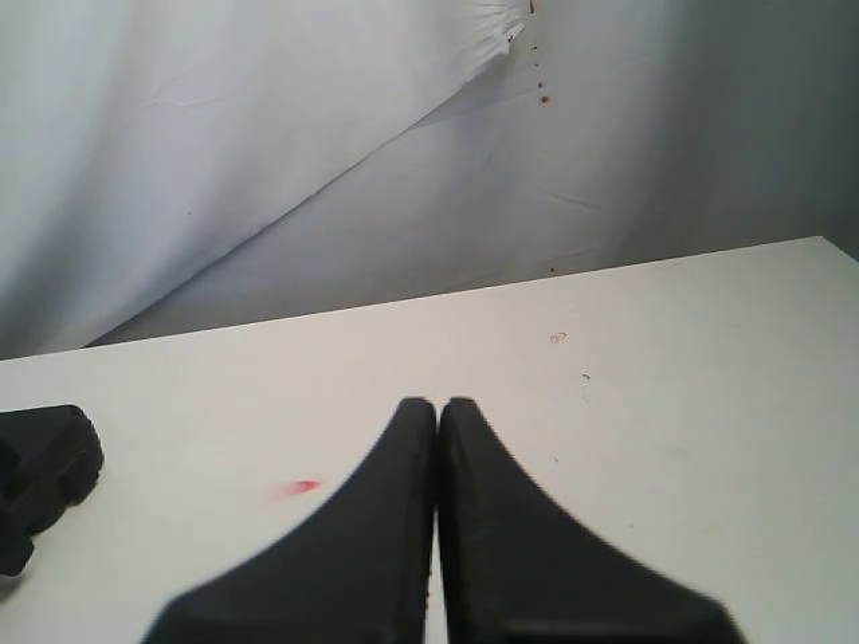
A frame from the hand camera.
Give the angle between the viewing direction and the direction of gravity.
64°
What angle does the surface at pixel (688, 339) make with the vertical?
90°
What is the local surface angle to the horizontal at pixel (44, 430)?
3°
